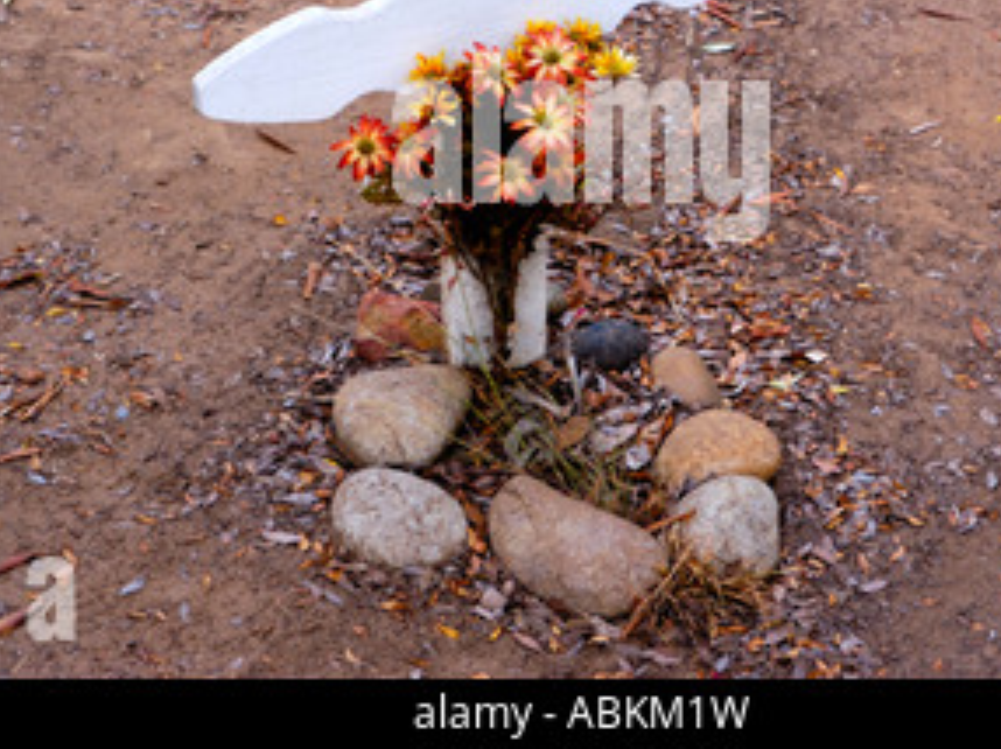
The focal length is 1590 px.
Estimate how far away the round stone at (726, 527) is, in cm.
369.1
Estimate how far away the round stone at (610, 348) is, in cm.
421.1
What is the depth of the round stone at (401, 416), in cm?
391.6
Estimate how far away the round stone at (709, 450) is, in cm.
389.5
